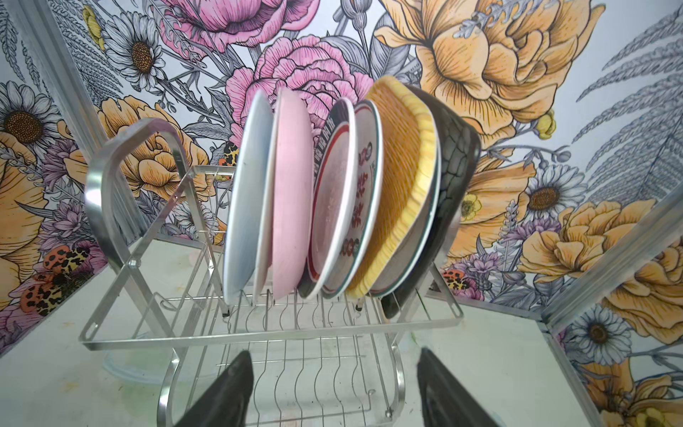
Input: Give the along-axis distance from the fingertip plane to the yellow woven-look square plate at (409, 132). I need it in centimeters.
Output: 14.0 cm.
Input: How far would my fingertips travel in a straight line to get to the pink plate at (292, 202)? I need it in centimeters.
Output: 10.2 cm.
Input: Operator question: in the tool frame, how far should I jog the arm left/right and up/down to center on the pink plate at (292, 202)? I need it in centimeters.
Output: 3.1 cm to the left and 2.5 cm up.
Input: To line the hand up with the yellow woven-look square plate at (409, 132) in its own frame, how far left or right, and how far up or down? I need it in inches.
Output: 2.3 in to the right and 2.5 in up.
